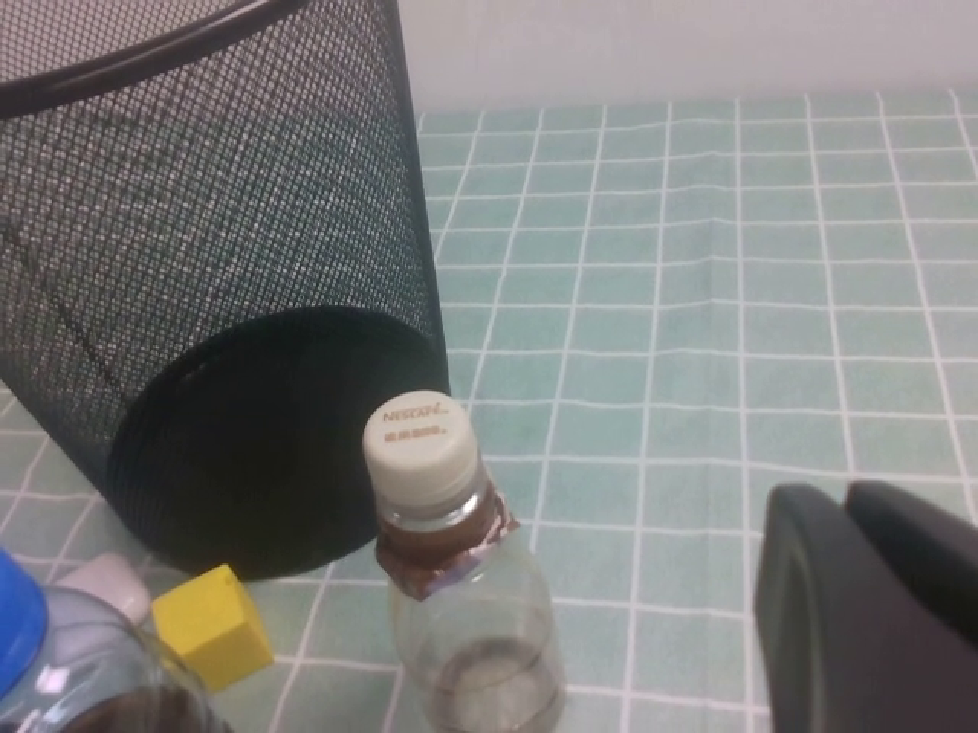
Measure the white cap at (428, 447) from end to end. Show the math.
Actual span ~ 3.7 cm
Edge pixels: (367, 466), (472, 434)
Apparent span = sqrt((472 - 367)**2 + (466 - 434)**2) = 110 px
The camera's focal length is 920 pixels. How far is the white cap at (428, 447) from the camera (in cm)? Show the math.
Distance = focal length * actual span / apparent span = 920 * 3.7 / 110 = 30.9 cm
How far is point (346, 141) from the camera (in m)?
0.36
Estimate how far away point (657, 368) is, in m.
0.56
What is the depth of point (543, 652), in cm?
36.8
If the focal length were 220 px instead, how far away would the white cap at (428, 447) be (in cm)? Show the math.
Distance = focal length * actual span / apparent span = 220 * 3.7 / 110 = 7.4 cm
